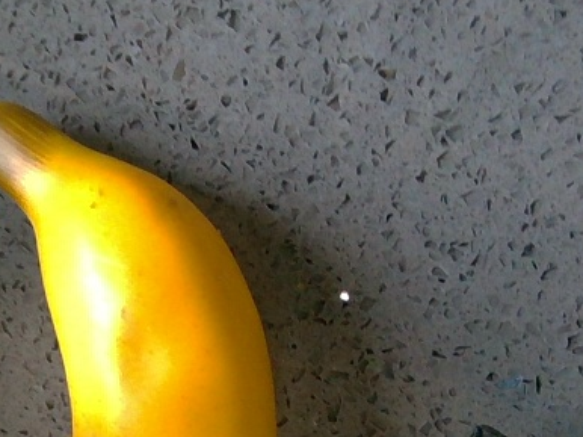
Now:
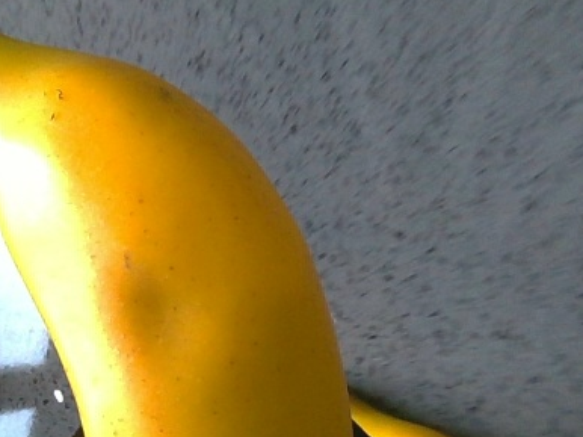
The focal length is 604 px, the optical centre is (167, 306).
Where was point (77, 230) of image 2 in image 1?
moved
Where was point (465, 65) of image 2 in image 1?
out of view
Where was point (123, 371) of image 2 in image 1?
moved
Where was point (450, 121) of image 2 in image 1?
out of view
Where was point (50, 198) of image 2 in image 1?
moved
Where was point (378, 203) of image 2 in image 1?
out of view
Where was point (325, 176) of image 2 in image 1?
out of view
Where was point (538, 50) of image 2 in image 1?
out of view
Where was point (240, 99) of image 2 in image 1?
out of view
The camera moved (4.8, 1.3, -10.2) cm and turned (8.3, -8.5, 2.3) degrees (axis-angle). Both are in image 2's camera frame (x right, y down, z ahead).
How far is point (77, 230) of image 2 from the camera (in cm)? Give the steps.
In image 1: it moved, so can't triangulate
Depth by eye ≈ 7.3 cm
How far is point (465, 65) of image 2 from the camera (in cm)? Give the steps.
In image 1: out of view, so can't triangulate
Depth by eye ≈ 18.9 cm
